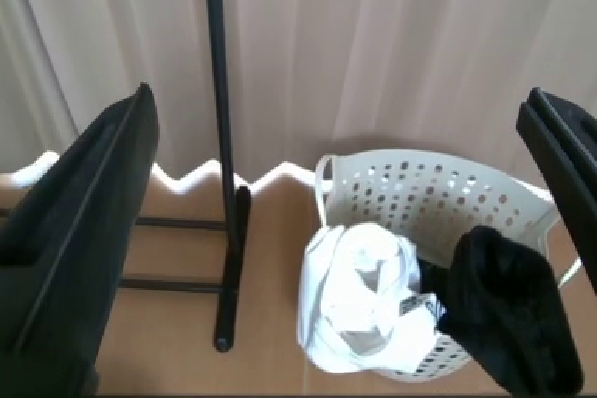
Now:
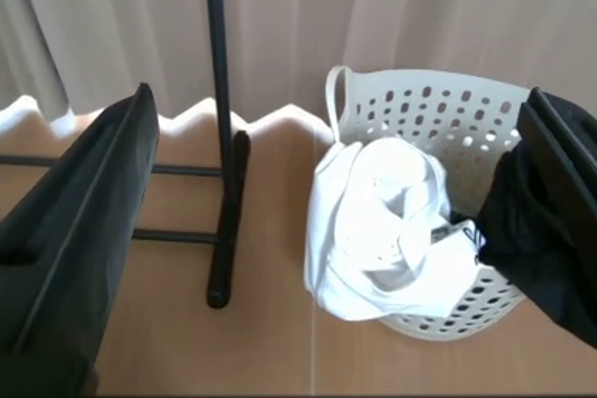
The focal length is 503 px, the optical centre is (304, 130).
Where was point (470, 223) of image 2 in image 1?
[432, 296]
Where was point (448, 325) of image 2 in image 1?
[419, 372]
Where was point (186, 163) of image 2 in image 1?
[193, 218]
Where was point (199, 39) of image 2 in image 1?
[206, 109]
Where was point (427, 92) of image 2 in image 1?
[404, 165]
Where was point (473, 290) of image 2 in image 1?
[436, 349]
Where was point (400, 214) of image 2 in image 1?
[375, 289]
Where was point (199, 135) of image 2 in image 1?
[204, 192]
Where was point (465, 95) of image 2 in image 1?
[438, 168]
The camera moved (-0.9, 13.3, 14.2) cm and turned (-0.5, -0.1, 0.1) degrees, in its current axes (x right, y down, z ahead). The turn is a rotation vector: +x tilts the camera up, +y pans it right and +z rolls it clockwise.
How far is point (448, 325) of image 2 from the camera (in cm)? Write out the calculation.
Match in image 1: (419, 372)
Lens distortion: small
Corrected for the turn = (419, 372) rotated by (0.5, 0.1, -0.1) degrees = (420, 367)
Shift in y = 367 - 325 = 42 px
Pixels from centre = 367 - 130 = 237 px
Depth = (focal length × move down - pixels from centre × move ahead) / shift = (503 × 13.3 - 237 × 14.2) / 42 = (6689.9 - 3365.4) / 42 = 3324.5 / 42 = 79.2 cm
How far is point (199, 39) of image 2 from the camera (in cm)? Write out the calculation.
Match in image 1: (206, 109)
Lens distortion: small
Corrected for the turn = (206, 109) rotated by (0.5, 0.1, -0.1) degrees = (207, 105)
Shift in y = 105 - 39 = 66 px
Pixels from centre = 105 - 130 = -25 px
Depth = (focal length × move down - pixels from centre × move ahead) / shift = (503 × 13.3 - (-25) × 14.2) / 66 = (6689.9 - (-355)) / 66 = 7044.9 / 66 = 106.7 cm
